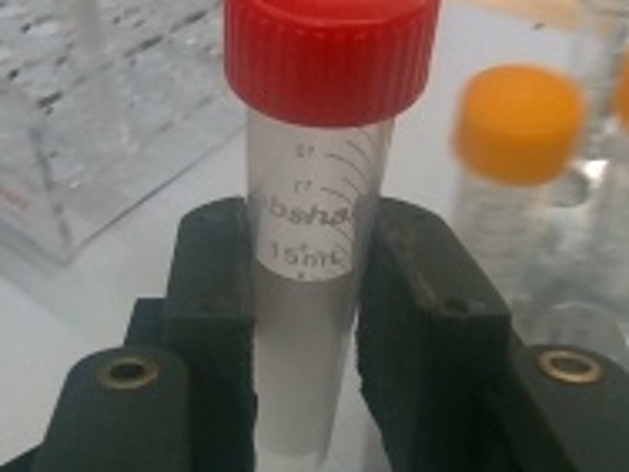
Could you tell me how far apart the spot at pixel 563,1 and the red cap at 332,41 really are (metres)?
0.46
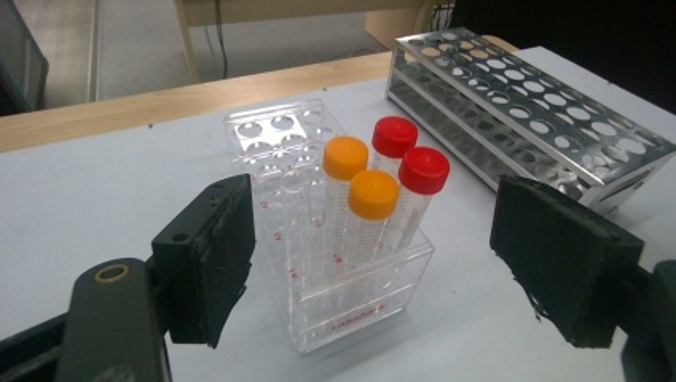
Could you tell me how far apart the spot at pixel 421,265 and the spot at pixel 337,48 really are (metres)?
2.10
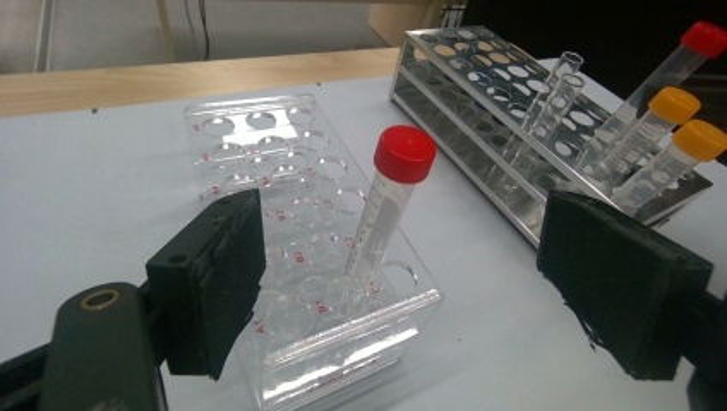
Could you tell me how far apart the spot at pixel 415,21 and the spot at pixel 163,274 really are (metres)?
2.00
